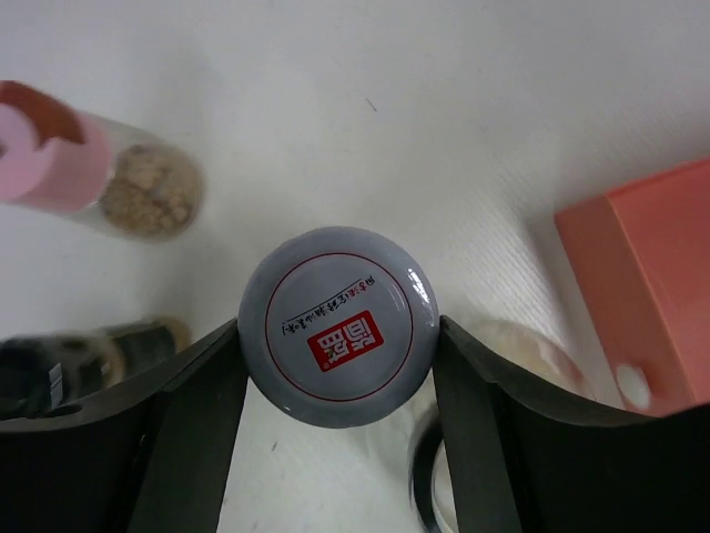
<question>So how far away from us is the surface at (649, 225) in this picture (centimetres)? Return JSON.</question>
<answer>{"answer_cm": 23.9}</answer>
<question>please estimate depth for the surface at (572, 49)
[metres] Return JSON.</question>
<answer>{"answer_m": 0.247}</answer>
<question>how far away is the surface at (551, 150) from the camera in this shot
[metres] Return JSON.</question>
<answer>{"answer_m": 0.248}</answer>
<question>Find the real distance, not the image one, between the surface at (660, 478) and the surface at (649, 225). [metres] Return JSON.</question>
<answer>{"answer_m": 0.242}</answer>
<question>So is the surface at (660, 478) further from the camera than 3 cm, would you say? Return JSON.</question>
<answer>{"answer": true}</answer>
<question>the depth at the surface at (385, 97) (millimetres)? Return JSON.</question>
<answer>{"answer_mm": 257}</answer>
